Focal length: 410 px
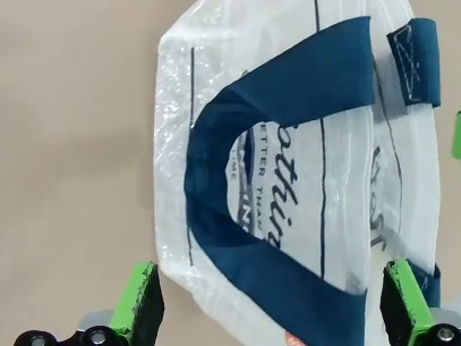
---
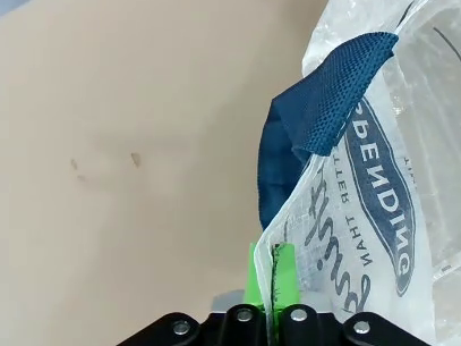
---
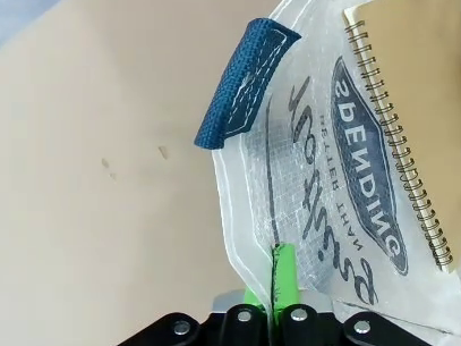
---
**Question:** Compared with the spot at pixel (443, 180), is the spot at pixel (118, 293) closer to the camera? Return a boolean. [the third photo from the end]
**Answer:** true

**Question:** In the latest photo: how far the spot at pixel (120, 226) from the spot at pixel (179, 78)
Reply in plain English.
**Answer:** The direct distance between the spot at pixel (120, 226) and the spot at pixel (179, 78) works out to 5.9 inches.

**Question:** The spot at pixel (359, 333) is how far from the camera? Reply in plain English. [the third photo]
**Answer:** As far as I can tell, the spot at pixel (359, 333) is 3.8 inches from the camera.

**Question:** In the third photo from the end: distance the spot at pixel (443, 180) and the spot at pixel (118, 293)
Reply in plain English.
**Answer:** From the spot at pixel (443, 180) to the spot at pixel (118, 293) it is 21.7 inches.

